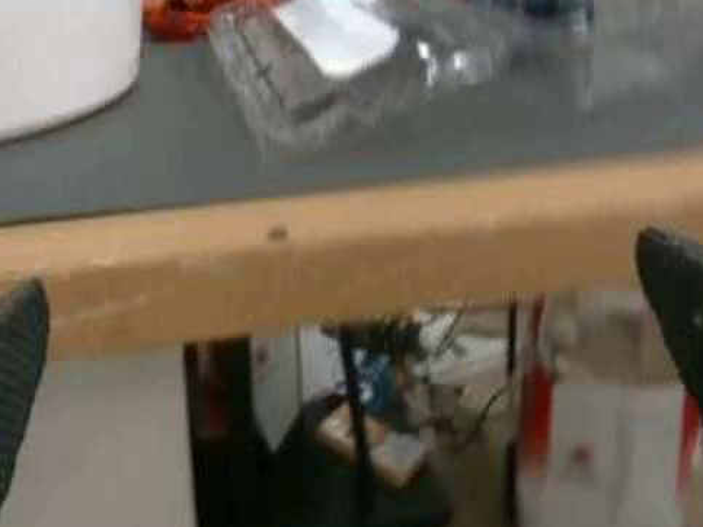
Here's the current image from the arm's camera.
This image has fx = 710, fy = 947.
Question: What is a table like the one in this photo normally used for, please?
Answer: Holding items or working on.

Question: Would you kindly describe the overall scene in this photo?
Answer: A grey tabletop with a light wooden edge holds a clear plastic item with a white patch, part of a white object and something orange-red. Below the edge is a cluttered, blurry background with cables, boxes and other items. Dark gripper tips show at the left and right sides.

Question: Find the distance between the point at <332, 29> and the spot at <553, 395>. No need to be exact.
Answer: 35 inches

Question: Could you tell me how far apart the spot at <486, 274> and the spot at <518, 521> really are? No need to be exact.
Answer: 44 inches

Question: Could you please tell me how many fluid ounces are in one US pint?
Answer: 16 US fluid ounces.

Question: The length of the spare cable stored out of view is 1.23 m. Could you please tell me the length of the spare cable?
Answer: The spare cable is 1.23 m long.

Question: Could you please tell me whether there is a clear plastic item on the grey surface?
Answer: Yes, there is.

